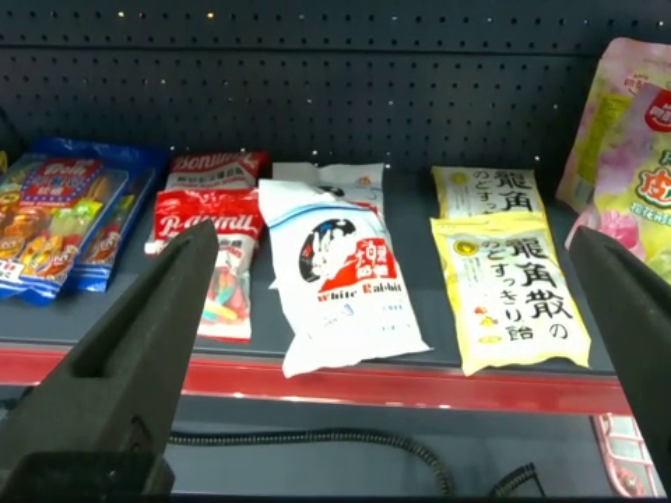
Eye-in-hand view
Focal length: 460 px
Query: What's the as-the-crow-flies distance from pixel (533, 379) to the snack bags seen at (336, 273)? Answer in m. Answer in JSON.
Result: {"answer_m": 0.197}
Query: What's the length of the vector from pixel (23, 186) to pixel (456, 268)? Answer in m. Answer in JSON.
Result: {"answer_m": 0.478}
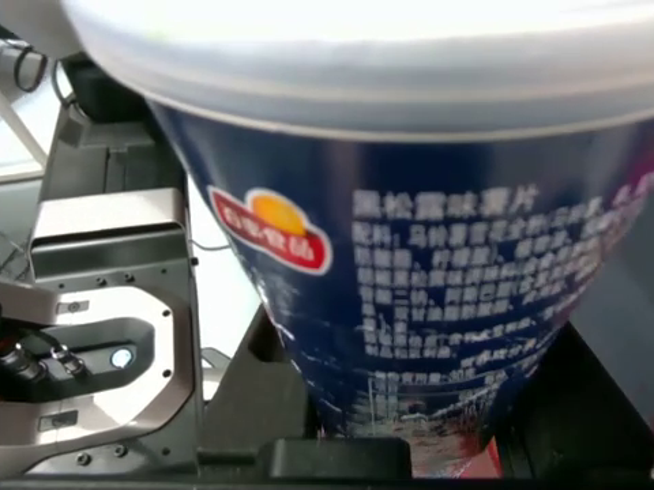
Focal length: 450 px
Query: What's the as-the-crow-flies distance from pixel (638, 389) to pixel (175, 230)? Answer in m. Answer in JSON.
Result: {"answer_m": 0.453}
Query: What's the length of the vector from pixel (165, 360) to pixel (147, 317)? Answer in m. Answer in JSON.
Result: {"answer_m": 0.052}
